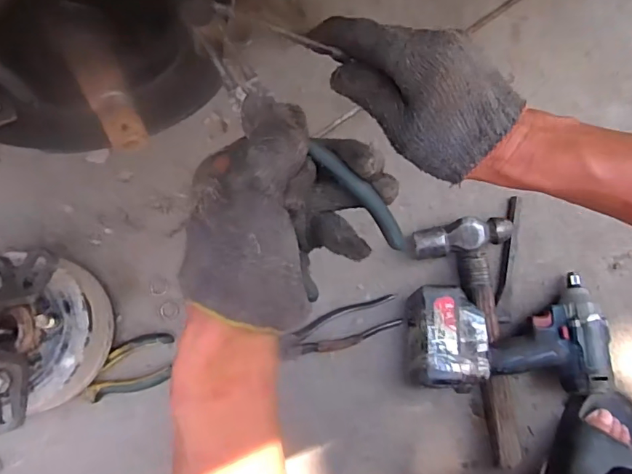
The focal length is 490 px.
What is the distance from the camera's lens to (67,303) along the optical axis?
55.2cm

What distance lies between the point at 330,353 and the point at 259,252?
1.167 feet

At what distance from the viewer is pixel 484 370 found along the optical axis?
0.51 metres

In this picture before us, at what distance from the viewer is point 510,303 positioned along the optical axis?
0.60 m

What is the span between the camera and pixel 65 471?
1.969 feet

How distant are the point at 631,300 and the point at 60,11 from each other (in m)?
0.68

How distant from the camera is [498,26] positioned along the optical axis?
0.62 meters

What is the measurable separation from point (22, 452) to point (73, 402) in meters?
0.08

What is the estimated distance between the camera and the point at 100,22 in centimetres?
29.6

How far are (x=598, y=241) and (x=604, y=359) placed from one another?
0.16m

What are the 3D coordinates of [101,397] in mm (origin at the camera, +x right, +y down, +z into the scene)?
(-239, 184, 594)

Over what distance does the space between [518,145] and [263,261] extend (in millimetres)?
186

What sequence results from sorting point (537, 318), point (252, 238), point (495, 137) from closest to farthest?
point (252, 238) < point (495, 137) < point (537, 318)

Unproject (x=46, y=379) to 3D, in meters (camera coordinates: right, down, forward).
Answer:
(-0.268, 0.147, 0.539)

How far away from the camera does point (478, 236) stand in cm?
57.5

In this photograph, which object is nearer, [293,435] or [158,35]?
[158,35]

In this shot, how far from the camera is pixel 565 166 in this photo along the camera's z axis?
297mm

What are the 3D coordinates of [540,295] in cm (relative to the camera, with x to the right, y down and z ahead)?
(30.3, 7.9, 61.6)

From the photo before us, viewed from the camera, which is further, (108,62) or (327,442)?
(327,442)

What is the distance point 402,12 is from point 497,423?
543 millimetres

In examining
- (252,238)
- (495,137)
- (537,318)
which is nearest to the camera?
(252,238)

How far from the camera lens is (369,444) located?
1.946ft

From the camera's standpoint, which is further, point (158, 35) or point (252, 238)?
point (158, 35)
